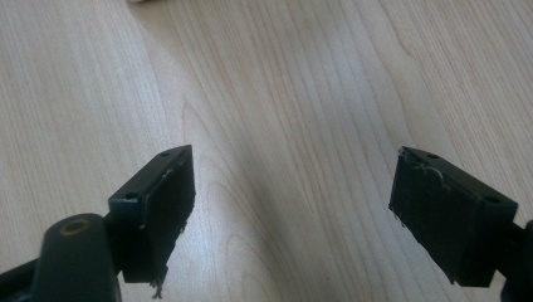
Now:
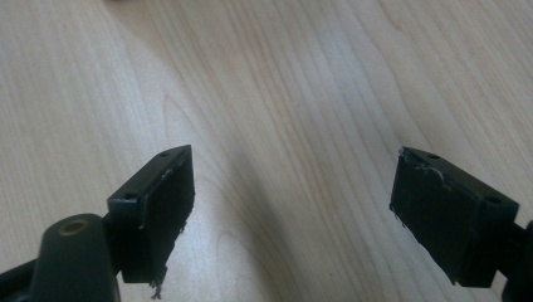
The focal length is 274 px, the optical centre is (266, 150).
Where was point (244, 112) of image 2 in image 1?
[258, 124]
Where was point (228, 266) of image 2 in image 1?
[235, 265]
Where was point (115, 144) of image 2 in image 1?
[135, 145]
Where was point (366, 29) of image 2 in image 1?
[378, 52]
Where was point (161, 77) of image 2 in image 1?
[181, 84]
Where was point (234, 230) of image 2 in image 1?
[243, 233]
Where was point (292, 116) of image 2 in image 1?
[302, 131]
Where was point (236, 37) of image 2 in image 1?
[255, 50]
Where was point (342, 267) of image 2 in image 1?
[338, 272]
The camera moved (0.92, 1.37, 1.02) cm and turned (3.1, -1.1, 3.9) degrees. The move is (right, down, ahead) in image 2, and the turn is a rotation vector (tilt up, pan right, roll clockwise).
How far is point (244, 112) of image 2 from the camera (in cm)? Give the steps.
In image 1: (258, 124)
Lens distortion: small
Corrected for the turn = (258, 124) rotated by (-3.1, 1.1, -3.9) degrees = (262, 139)
Shift in y = 139 - 112 = 27 px
Pixels from centre = 139 - 150 = -11 px
Depth = (focal length * move down - pixels from centre * move ahead) / shift = (274 * 1.37 - (-11) * 1.02) / 27 = (375.38 - (-11.22)) / 27 = 386.6 / 27 = 14.3 cm
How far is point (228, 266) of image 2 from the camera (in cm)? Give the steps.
In image 1: (235, 265)
Lens distortion: small
Corrected for the turn = (235, 265) rotated by (-3.1, 1.1, -3.9) degrees = (248, 284)
Shift in x = 248 - 228 = 20 px
Pixels from centre = 248 - 266 = -18 px
Depth = (focal length * move right - pixels from centre * move ahead) / shift = (274 * 0.92 - (-18) * 1.02) / 20 = (252.08 - (-18.36)) / 20 = 270.44 / 20 = 13.5 cm
